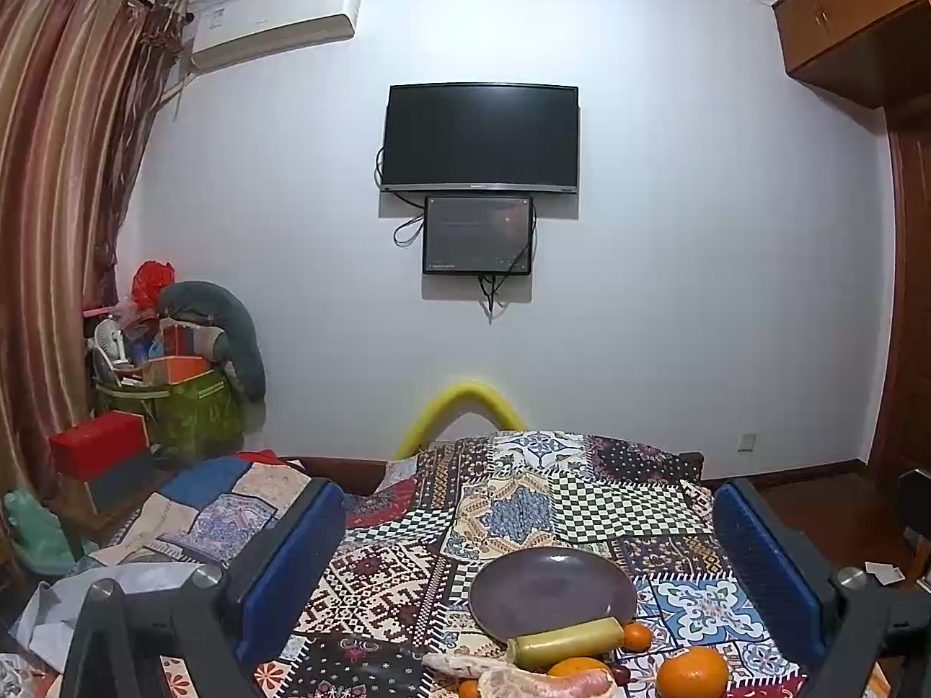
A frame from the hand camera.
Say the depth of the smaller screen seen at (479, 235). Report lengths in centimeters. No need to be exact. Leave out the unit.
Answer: 154
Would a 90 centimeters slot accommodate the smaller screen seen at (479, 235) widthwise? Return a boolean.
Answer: True
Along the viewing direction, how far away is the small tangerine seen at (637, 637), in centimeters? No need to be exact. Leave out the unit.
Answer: 38
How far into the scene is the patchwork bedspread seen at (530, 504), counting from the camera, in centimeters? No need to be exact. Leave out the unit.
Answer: 69
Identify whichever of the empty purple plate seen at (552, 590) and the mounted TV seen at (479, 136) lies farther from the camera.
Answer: mounted TV
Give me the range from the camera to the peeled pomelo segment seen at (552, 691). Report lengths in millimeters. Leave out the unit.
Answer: 284
